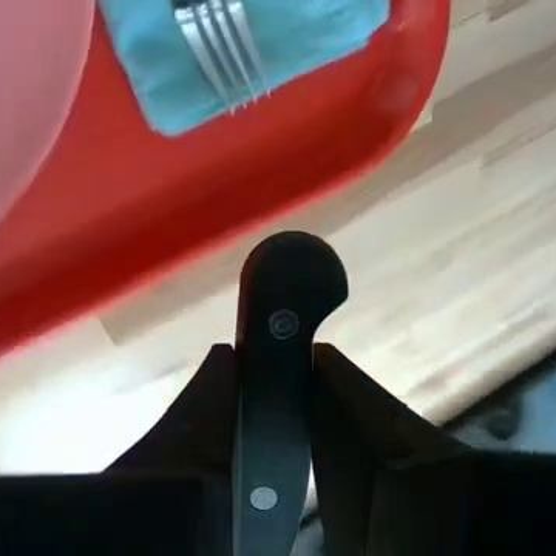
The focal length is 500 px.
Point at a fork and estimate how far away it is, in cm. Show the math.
Position in the image: (223, 53)
Edges: (197, 58), (251, 31)
Size in pixels = √((251 - 197)² + (58 - 31)²) = 60 px
Physical size ≈ 2.6 cm
Distance = focal length · physical size / size in pixels = 500 · 2.6 / 60 = 21.7 cm
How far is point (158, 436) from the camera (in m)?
0.066
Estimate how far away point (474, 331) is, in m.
0.470
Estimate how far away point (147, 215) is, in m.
0.248
